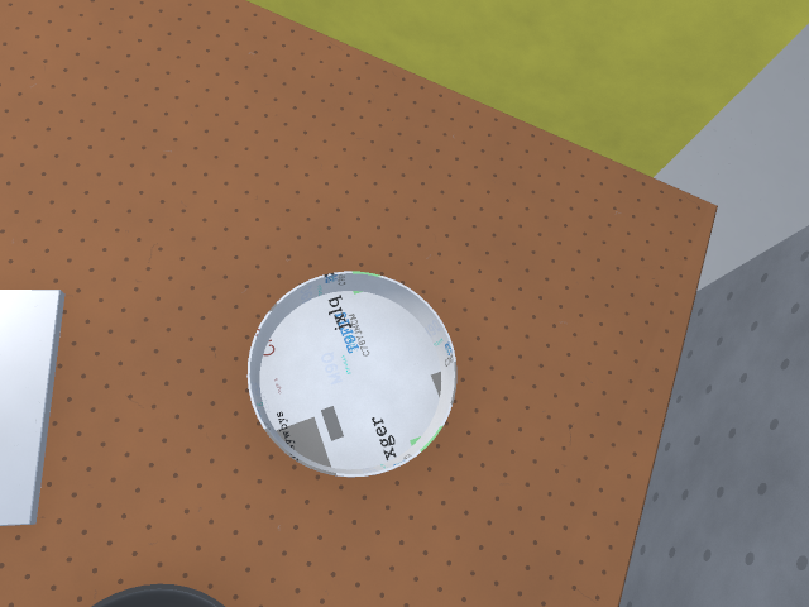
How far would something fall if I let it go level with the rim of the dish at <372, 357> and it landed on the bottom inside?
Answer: 2.1 cm
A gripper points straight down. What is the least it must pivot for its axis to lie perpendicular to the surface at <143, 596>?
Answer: 58°
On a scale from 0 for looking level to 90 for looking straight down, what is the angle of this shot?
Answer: 69°
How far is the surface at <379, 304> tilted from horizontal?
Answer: 1°
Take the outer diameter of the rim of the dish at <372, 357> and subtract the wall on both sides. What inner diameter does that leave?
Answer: 12.3 cm
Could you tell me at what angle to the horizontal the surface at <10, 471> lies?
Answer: 0°
